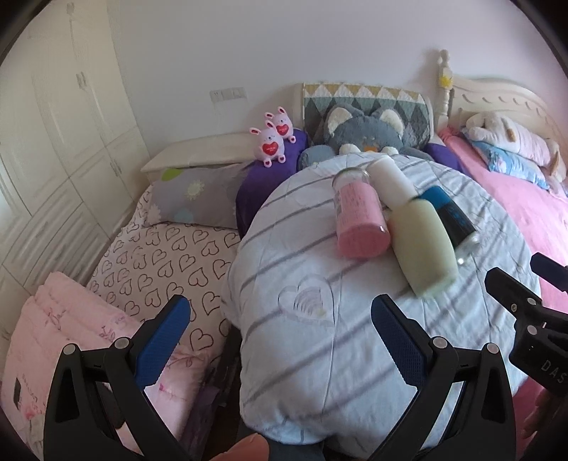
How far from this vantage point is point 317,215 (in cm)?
34.2

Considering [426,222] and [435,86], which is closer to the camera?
[426,222]

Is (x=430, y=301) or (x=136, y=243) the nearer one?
(x=430, y=301)

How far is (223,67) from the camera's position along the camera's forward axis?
1.044 m

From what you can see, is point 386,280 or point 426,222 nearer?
point 426,222

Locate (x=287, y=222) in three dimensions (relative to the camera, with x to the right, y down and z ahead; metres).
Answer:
(0.013, -0.017, 0.338)

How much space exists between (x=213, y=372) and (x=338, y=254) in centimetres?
56.1

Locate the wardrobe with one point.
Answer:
(53,117)

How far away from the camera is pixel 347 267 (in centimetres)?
26.7

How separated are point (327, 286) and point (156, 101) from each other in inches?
71.10

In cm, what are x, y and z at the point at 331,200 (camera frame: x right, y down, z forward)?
(8.9, -5.7, 36.8)

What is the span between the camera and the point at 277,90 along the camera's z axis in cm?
110.9

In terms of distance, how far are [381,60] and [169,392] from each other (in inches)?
63.46

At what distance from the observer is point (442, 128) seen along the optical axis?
0.890 m

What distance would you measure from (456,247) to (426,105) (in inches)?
40.64

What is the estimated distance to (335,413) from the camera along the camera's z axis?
0.511ft

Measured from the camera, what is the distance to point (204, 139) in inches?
56.78

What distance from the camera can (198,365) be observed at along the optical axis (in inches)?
19.12
